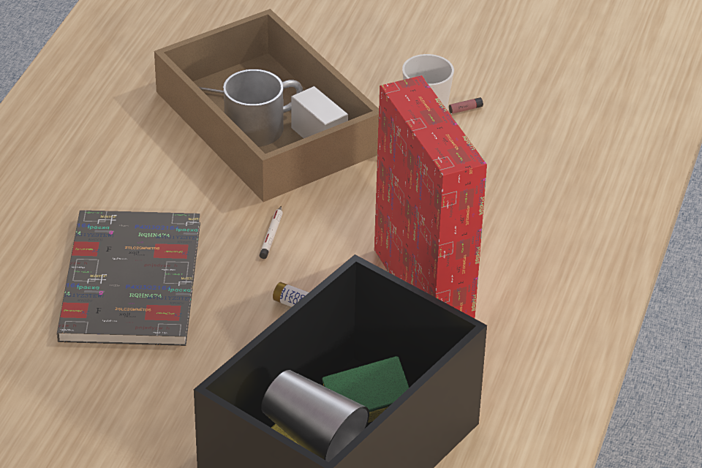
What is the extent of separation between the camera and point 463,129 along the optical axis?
301.4 cm

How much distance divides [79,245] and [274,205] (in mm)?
282

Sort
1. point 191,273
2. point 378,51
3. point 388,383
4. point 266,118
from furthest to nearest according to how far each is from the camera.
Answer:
point 378,51 > point 266,118 > point 191,273 > point 388,383

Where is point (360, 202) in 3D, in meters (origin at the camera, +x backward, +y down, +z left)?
(-2.885, -0.043, -0.013)

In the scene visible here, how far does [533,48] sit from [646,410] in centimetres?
78.8

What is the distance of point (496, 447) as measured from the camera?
2.541 meters

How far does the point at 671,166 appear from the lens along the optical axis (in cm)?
295.8

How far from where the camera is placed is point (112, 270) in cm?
274.5

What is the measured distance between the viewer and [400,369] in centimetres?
246.7

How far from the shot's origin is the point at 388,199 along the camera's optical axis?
106.36 inches

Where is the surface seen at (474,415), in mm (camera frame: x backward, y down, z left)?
(-2548, 224, -153)

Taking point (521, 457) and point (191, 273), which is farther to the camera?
point (191, 273)

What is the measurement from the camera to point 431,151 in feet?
8.289

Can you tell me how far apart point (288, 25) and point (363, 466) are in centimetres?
104.4

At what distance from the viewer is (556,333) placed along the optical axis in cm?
269.5

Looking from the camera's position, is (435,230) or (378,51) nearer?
(435,230)

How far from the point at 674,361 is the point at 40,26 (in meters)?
1.604
